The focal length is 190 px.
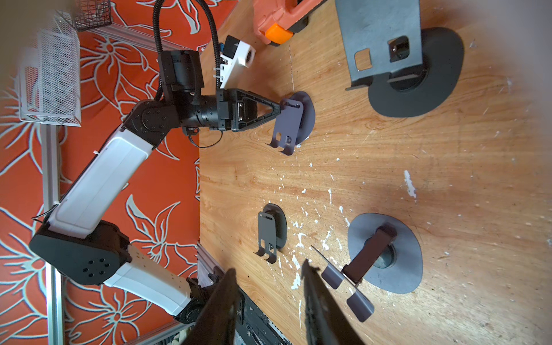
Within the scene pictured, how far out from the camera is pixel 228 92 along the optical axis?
0.347m

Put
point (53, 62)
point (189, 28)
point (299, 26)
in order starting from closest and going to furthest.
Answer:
point (299, 26), point (53, 62), point (189, 28)

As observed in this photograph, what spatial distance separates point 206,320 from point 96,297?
0.885m

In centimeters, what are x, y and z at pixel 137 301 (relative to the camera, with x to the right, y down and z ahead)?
(-49.2, 46.2, 71.9)

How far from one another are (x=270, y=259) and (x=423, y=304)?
23.7cm

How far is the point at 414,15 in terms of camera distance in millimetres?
137

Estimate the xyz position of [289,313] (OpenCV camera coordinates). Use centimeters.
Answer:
(3.6, 25.4, 36.3)

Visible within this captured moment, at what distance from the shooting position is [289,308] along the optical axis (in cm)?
36.3

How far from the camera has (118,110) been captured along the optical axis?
2.211ft

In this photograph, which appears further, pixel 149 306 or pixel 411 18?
pixel 149 306

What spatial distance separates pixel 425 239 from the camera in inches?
7.76

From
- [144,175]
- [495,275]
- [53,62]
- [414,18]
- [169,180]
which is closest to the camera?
[414,18]

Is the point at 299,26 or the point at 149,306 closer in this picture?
the point at 299,26

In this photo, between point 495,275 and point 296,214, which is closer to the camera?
point 495,275

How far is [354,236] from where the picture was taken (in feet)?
0.845

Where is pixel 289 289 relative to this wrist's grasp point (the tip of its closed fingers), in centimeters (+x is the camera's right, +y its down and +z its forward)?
(3.6, 16.0, 26.5)

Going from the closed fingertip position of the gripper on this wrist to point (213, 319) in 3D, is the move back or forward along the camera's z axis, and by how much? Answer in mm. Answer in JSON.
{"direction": "back", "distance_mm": 31}

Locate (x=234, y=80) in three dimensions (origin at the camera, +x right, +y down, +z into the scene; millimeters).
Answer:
(-65, -152, 357)

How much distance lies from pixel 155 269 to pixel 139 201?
1.236ft

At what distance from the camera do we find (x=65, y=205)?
30.5 centimetres

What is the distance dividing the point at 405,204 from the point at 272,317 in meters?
0.352

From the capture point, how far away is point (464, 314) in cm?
17.5

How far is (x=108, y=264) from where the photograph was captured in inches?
13.66

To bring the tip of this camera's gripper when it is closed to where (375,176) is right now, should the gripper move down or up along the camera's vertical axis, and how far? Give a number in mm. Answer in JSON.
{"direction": "up", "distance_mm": 41}

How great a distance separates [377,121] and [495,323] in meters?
0.196

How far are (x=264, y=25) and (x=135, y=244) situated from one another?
0.786 meters

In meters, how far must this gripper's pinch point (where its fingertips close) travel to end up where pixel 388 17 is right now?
0.188
